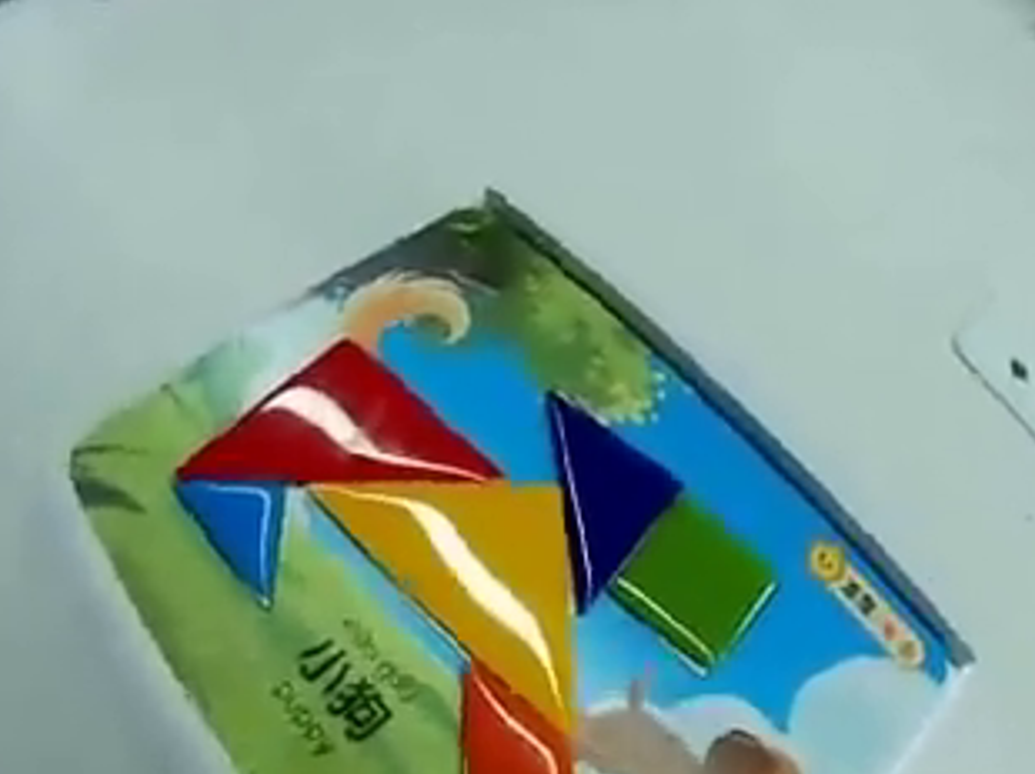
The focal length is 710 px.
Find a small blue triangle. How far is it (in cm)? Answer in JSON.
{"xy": [619, 488], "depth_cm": 17.4}
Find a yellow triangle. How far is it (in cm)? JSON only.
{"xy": [479, 548], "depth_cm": 16.4}
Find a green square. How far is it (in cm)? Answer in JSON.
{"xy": [692, 578], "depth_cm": 16.5}
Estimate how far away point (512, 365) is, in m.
0.187
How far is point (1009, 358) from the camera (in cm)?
24.8
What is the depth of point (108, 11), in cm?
30.1
